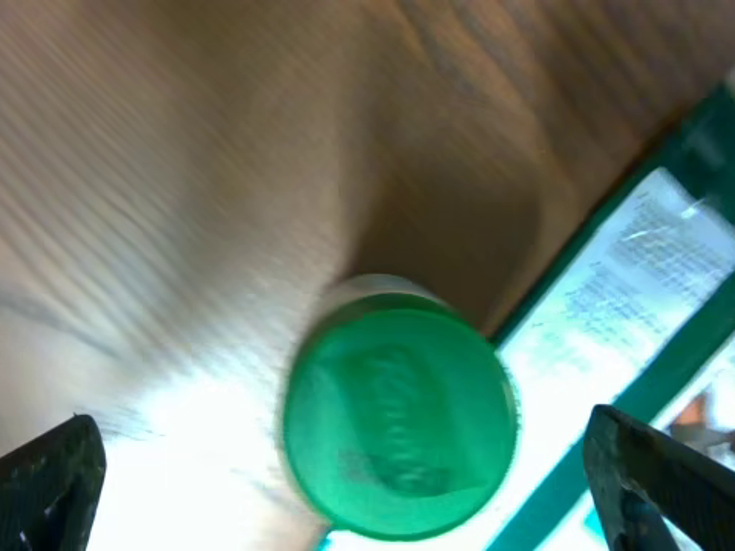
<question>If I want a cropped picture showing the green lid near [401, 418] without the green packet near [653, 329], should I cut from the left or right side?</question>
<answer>Right.</answer>
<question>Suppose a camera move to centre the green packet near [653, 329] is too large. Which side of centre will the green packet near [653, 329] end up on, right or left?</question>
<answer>Left.</answer>
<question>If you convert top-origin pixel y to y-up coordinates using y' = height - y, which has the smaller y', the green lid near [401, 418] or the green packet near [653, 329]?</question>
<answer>The green lid.</answer>
